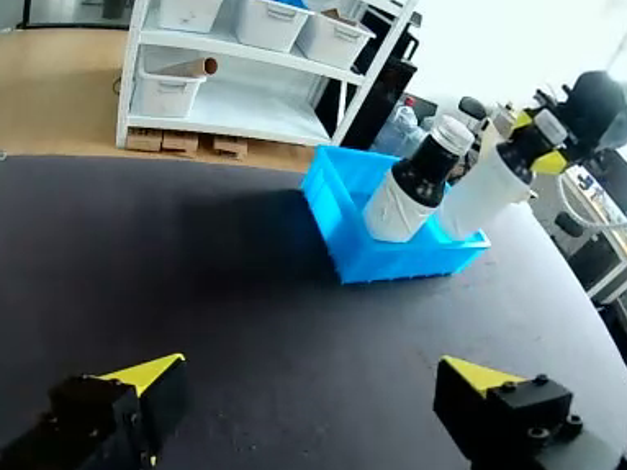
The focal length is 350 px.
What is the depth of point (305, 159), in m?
1.90
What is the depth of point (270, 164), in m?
1.75
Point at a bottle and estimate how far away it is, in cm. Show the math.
Position in the image: (410, 194)
Opposite edges: (396, 163), (441, 199)
Apparent span = √((441 − 396)² + (199 − 163)²) = 58 px
Real span ≈ 5.8 cm
Distance from the camera = focal length × real span ÷ apparent span = 350 × 5.8 ÷ 58 = 35.0 cm
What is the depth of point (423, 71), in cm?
210.1
